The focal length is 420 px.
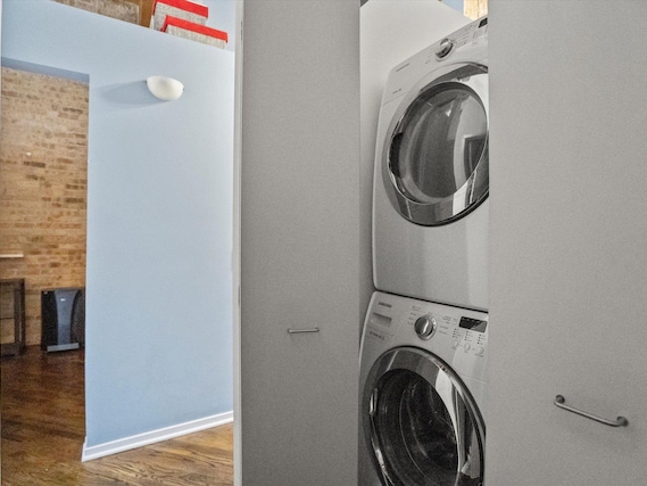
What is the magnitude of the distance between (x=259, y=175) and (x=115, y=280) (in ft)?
4.63

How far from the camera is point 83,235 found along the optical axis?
193 inches

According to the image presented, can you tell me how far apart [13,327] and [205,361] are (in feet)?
9.82

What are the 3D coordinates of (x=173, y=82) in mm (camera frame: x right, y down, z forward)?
(-864, -926, 2468)

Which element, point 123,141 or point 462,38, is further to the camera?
point 123,141

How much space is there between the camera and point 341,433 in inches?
60.1

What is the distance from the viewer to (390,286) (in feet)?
5.34

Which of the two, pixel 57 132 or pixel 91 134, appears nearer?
pixel 91 134

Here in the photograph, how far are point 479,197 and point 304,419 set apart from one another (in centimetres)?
96

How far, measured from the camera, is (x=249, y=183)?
1409mm

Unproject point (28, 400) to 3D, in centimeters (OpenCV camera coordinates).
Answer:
(-211, 113, 310)

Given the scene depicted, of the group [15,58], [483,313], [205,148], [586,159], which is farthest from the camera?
[205,148]

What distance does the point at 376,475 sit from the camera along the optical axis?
1.49 metres

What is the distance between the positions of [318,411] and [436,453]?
0.42 m

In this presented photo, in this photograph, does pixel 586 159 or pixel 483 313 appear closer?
pixel 586 159

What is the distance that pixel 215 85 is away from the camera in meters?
2.70

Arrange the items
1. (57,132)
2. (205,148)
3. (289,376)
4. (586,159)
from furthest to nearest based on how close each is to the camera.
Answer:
(57,132) → (205,148) → (289,376) → (586,159)

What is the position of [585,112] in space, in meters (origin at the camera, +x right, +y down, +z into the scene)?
(0.47, -0.23, 0.74)

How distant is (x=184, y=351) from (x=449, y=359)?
6.10 ft

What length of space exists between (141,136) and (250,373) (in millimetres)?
1678

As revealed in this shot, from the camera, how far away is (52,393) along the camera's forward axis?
3.26 meters

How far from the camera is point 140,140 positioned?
2.45 m

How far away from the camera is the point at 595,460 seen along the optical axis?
71 cm
